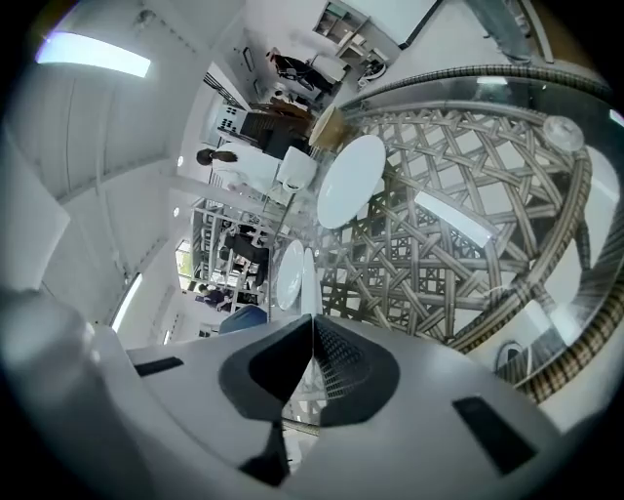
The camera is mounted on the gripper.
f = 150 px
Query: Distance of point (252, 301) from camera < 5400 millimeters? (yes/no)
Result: Yes.
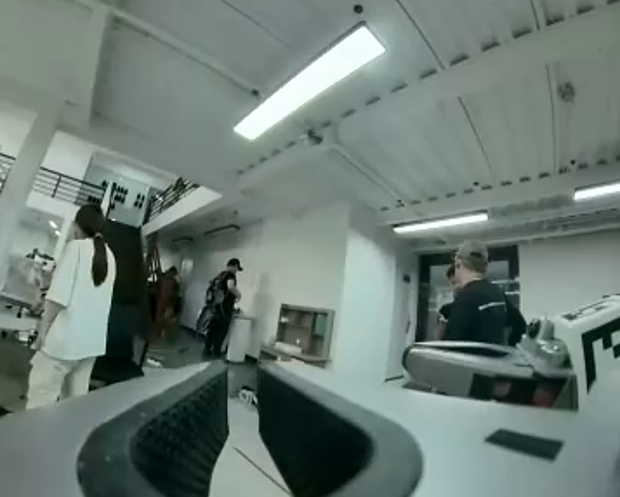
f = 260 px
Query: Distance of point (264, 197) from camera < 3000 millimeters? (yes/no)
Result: No.
